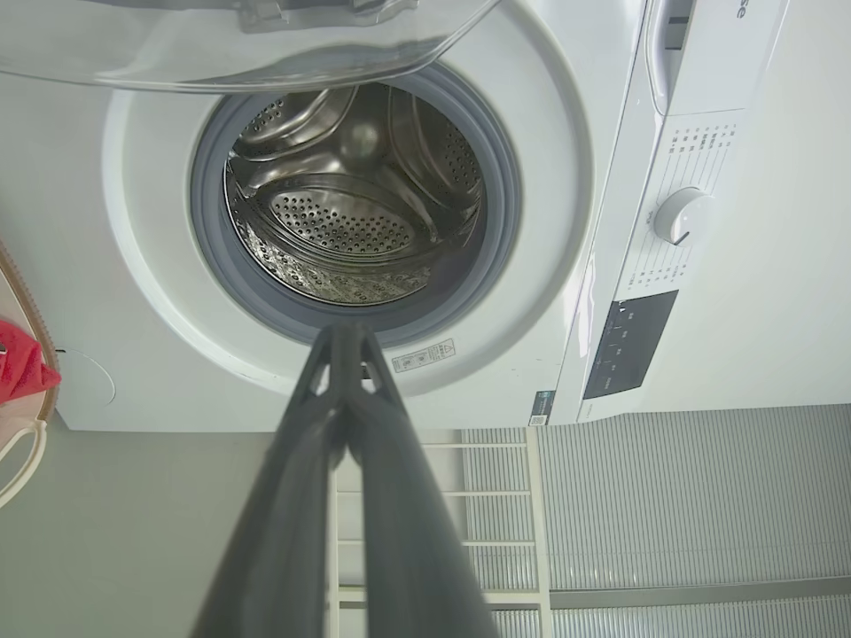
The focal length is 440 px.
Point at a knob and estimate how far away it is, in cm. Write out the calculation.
Position in the image: (683, 213)
Edge pixels: (670, 243), (697, 189)
Size in pixels = sqrt((697 - 670)**2 + (243 - 189)**2) = 60 px
Real size ~ 5.7 cm
Distance from the camera = focal length * real size / size in pixels = 440 * 5.7 / 60 = 41.8 cm
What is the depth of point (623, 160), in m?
0.402
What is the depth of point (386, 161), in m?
0.791
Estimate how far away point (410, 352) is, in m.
0.557
